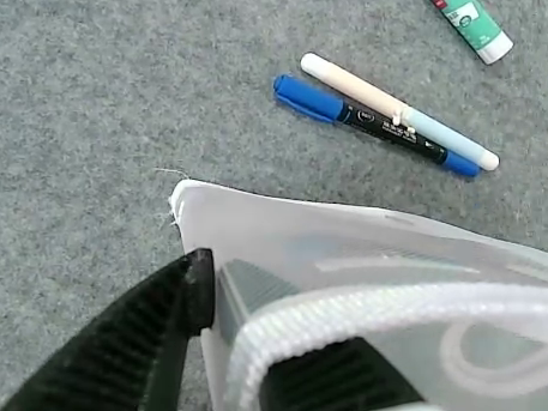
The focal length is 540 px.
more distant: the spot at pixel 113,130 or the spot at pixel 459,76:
the spot at pixel 459,76
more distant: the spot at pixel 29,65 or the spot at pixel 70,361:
the spot at pixel 29,65
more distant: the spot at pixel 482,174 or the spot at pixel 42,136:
the spot at pixel 482,174
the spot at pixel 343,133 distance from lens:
30 cm
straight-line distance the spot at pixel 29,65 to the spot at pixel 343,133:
17 cm
